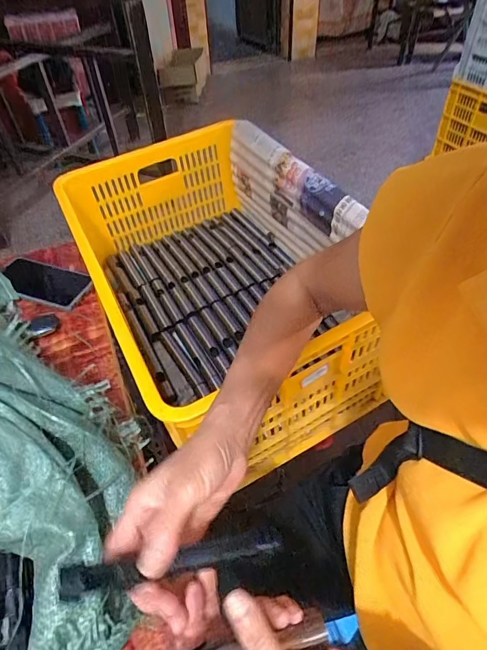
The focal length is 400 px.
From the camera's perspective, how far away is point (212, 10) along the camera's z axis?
7.589ft

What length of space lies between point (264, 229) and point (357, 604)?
732 millimetres

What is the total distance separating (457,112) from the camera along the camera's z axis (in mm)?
1382

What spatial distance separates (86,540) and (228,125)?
2.577 feet

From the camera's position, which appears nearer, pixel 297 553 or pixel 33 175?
pixel 297 553

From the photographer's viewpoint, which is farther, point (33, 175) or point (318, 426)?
point (33, 175)

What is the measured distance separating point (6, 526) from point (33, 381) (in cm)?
13.1

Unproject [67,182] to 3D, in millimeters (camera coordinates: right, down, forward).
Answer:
(-334, -269, 754)

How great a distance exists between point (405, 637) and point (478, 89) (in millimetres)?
1543

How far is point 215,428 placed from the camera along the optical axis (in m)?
0.309

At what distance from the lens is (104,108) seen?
6.438ft

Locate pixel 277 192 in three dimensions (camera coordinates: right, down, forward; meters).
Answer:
(0.066, -0.252, 0.761)

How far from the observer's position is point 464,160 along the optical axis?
24.1 cm

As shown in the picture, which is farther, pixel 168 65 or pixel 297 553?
pixel 168 65

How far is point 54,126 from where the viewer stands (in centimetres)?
212.8

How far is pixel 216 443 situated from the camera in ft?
0.971

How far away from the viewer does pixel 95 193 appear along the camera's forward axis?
805mm

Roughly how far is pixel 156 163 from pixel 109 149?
1828 mm

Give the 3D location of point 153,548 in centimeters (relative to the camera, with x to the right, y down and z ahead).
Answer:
(-5.6, 13.8, 24.6)

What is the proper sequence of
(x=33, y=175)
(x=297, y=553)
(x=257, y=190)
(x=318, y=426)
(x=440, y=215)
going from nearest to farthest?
(x=440, y=215)
(x=297, y=553)
(x=318, y=426)
(x=257, y=190)
(x=33, y=175)

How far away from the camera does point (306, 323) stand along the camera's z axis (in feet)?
1.329

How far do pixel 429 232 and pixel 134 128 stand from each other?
2.607 m

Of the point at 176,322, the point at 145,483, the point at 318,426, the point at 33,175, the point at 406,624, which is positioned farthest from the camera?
the point at 33,175
